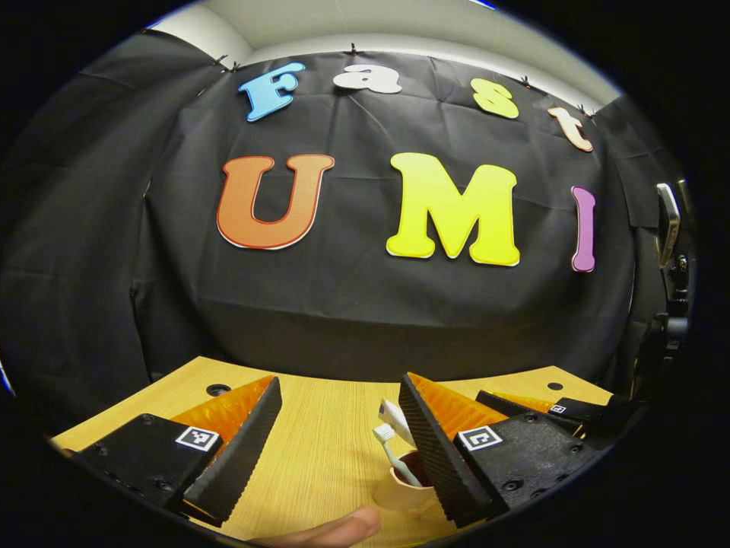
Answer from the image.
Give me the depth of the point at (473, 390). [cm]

45.3

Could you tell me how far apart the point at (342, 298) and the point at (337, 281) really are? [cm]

4.1

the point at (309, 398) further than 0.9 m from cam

no

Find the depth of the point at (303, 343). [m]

0.484

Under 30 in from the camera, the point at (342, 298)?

yes

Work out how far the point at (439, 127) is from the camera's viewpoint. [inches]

21.8

